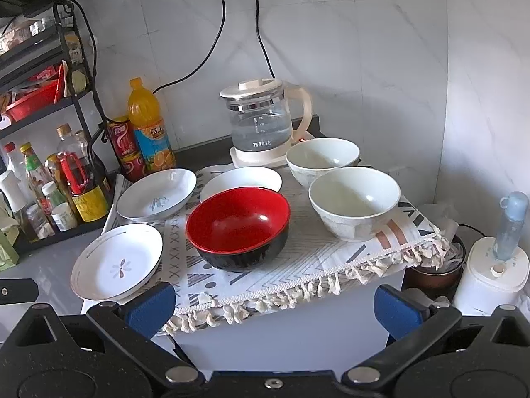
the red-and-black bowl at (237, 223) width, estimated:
16.0 cm.
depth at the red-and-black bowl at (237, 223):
53.2 cm.
